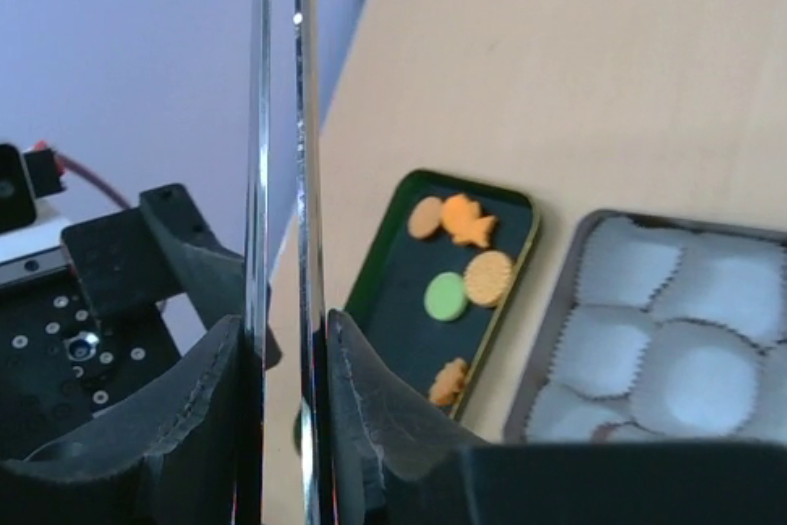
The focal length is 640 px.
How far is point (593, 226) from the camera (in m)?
0.444
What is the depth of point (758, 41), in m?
0.442
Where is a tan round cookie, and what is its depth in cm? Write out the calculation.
Location: (488, 274)
Edges: (480, 305), (493, 252)
Size in pixels = √((493 - 480)² + (305 - 252)²) = 55 px
Actual size ≈ 4.7 cm
Distance = focal length · actual size / size in pixels = 640 · 4.7 / 55 = 54.7 cm
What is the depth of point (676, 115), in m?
0.471
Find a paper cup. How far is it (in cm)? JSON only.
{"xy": [697, 386], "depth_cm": 38.9}
